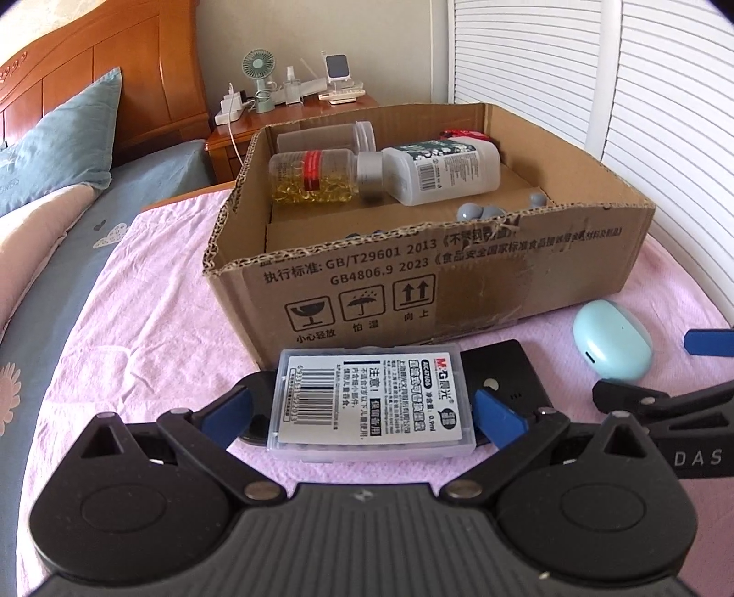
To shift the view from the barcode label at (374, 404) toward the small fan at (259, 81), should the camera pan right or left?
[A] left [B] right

[A] left

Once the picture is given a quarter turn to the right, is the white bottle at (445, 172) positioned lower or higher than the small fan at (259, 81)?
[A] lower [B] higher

[A] lower

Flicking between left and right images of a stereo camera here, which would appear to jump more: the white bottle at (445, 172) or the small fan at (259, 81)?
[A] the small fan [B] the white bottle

[B] the white bottle

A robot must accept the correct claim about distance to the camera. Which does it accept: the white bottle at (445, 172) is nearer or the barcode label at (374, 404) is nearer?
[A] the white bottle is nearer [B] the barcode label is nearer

[B] the barcode label is nearer

